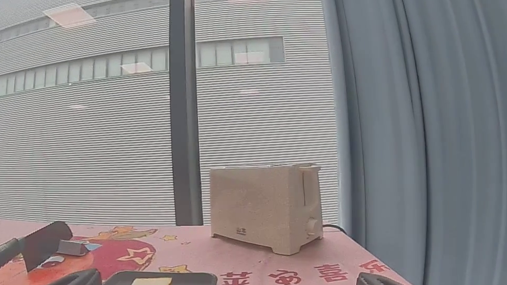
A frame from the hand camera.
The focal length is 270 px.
Teleop here, how wide is the cream boxy toaster at pixel (x=271, y=207) so I can set the jaws?
1: 0.08 m 2: 0.15 m 3: 0.30 m 4: 0.60 m
2
Next: overall length of the cream boxy toaster at pixel (x=271, y=207).
1: 0.37 m 2: 0.24 m
2
I'd like the distance from the camera to the cream boxy toaster at pixel (x=271, y=207).
1: 4.76 m 2: 1.05 m 3: 0.49 m 4: 2.24 m
3
